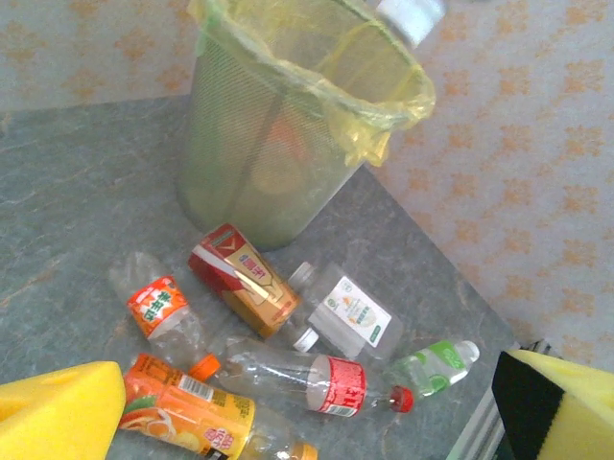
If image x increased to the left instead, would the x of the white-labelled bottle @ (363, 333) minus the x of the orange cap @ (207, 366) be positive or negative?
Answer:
negative
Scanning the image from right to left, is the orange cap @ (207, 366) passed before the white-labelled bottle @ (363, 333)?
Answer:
no
